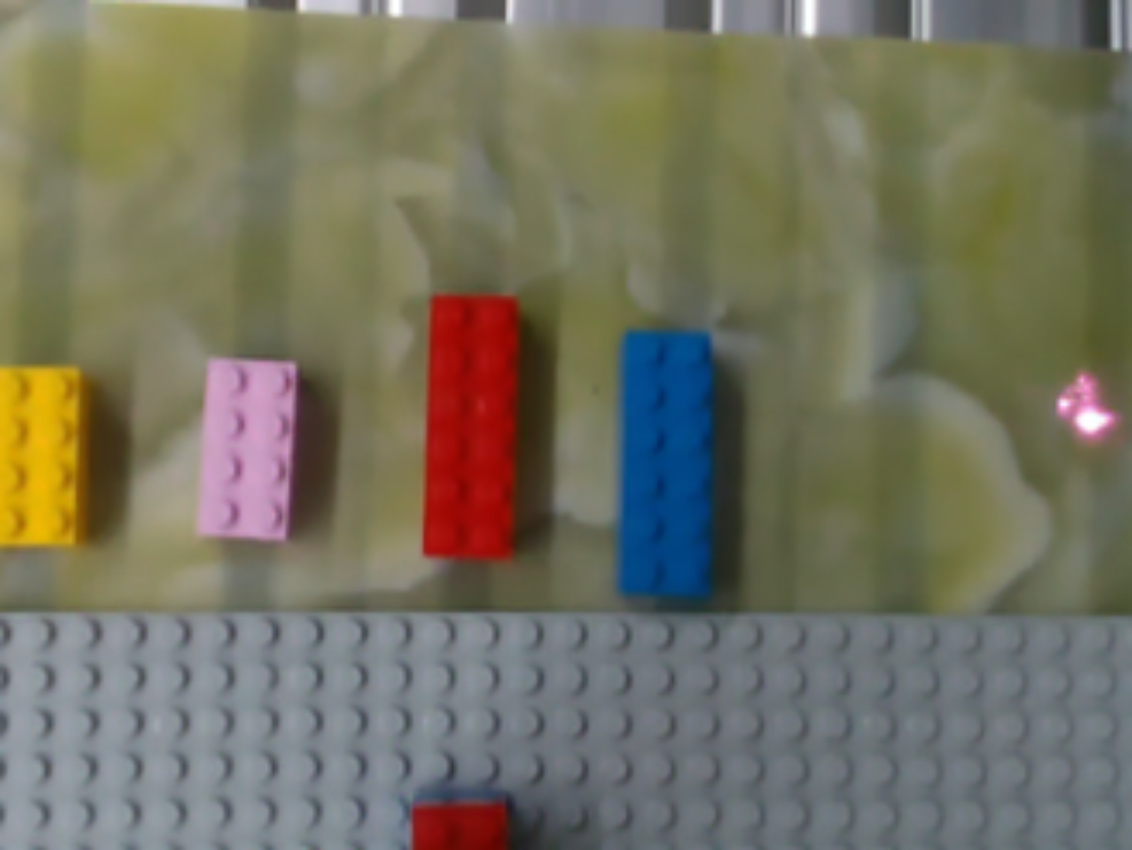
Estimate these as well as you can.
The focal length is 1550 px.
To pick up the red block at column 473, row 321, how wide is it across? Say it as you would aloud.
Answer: Fifteen millimetres.
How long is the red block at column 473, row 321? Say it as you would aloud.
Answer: Forty-five millimetres.
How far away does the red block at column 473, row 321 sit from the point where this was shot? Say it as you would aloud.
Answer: Two hundred seventy-two millimetres.
